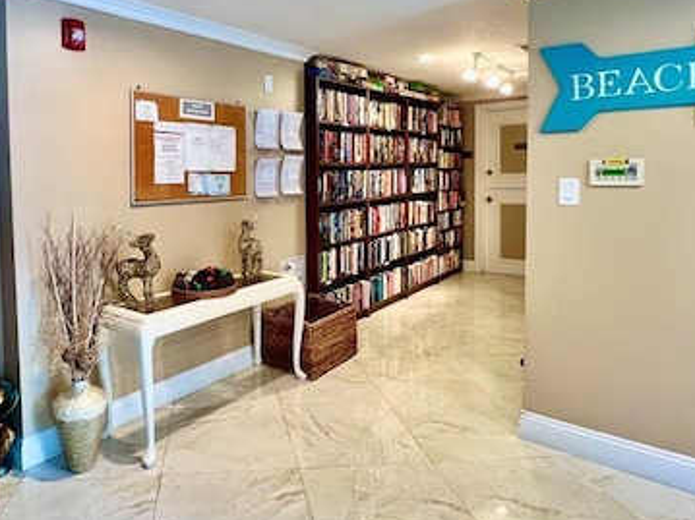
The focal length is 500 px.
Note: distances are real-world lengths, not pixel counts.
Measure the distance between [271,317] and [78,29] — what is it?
209 centimetres

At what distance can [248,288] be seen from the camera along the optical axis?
107 inches

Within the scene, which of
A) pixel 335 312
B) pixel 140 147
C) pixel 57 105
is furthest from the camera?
pixel 335 312

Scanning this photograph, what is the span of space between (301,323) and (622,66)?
207 cm

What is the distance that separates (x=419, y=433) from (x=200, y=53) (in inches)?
92.2

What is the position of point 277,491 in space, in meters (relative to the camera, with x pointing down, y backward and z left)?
(0.92, -2.15, 0.31)

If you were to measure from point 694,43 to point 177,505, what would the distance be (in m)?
2.68

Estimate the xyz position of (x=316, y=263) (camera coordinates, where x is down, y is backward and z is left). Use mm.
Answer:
(11, -3852, 271)

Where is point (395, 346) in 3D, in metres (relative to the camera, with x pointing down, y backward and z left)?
(0.60, -3.90, -0.29)

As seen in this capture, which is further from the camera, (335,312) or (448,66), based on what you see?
(448,66)

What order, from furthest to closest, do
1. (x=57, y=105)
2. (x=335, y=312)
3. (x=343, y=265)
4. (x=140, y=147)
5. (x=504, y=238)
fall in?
(x=504, y=238)
(x=343, y=265)
(x=335, y=312)
(x=140, y=147)
(x=57, y=105)

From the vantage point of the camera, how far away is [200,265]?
2915 mm

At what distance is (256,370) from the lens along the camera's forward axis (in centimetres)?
335

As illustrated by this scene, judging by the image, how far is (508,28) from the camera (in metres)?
3.19

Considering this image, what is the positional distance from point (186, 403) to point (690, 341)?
2.33 meters

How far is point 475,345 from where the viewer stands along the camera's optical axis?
4.01 metres

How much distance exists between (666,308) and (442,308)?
260cm

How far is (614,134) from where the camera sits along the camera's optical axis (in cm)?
236

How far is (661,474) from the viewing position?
250 cm

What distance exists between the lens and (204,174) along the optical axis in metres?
2.82

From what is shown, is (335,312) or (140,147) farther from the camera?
(335,312)

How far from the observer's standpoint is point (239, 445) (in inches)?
96.8

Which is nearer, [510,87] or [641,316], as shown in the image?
[641,316]
